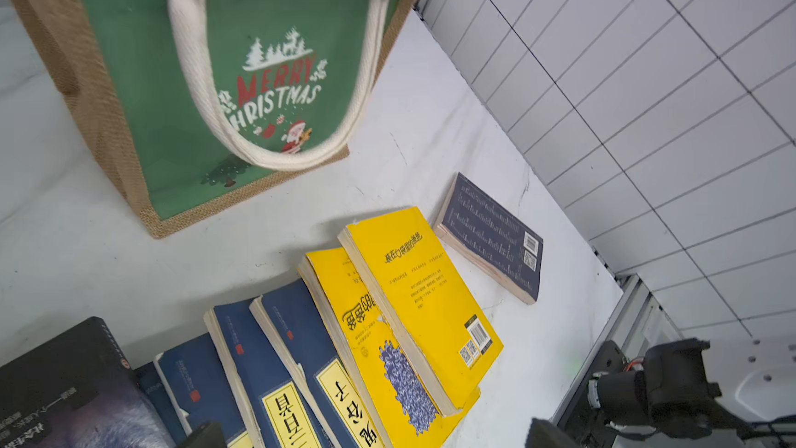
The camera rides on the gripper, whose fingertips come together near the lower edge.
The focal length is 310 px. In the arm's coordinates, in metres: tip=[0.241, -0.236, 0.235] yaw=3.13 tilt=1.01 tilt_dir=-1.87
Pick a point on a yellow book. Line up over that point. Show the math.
Yellow book: at (413, 428)
Spot straight below the gripper: (277, 433)
Gap right in the image: about 0.123 m
Gap up in the image: about 0.003 m
Image right, in the arm's axes = (cos(yaw), sin(yaw)) = (cos(3.13), sin(3.13)) = (-1.000, 0.012)
Image up, in the arm's axes = (-sin(yaw), cos(yaw)) = (-0.012, -1.000)
Move = gap right * image right + gap up * image up = 0.123 * (-1.000, 0.012) + 0.003 * (-0.012, -1.000) = (-0.123, -0.002) m
Target = tip + move = (0.241, -0.236) + (-0.123, -0.002) = (0.118, -0.238) m
Distance to move = sqrt((-0.123)^2 + (-0.002)^2) = 0.123 m
Lined up before moving (within 0.02 m)? 0.123 >= 0.02, so no
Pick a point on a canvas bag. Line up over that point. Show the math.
Canvas bag: at (100, 25)
Spot straight below the gripper: (277, 433)
Gap right in the image: about -0.120 m
Gap up in the image: about 0.150 m
Image right, in the arm's axes = (cos(yaw), sin(yaw)) = (cos(3.13), sin(3.13)) = (-1.000, 0.012)
Image up, in the arm's axes = (-sin(yaw), cos(yaw)) = (-0.012, -1.000)
Move = gap right * image right + gap up * image up = -0.120 * (-1.000, 0.012) + 0.150 * (-0.012, -1.000) = (0.118, -0.151) m
Target = tip + move = (0.241, -0.236) + (0.118, -0.151) = (0.359, -0.387) m
Distance to move = sqrt(0.118^2 + (-0.151)^2) = 0.192 m
Lined up before moving (within 0.02 m)? 0.192 >= 0.02, so no
